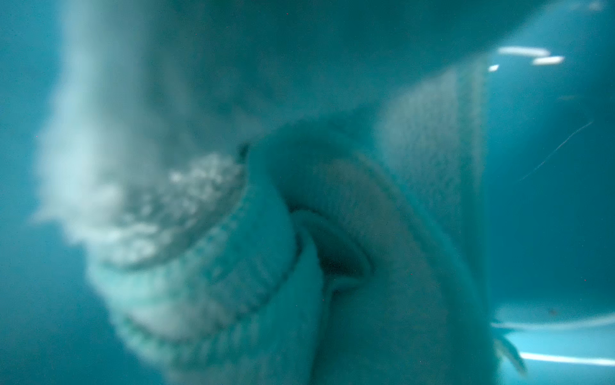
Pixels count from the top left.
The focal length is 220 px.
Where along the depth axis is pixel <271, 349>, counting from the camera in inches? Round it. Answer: 3 inches
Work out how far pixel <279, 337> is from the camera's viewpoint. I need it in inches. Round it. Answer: 3 inches
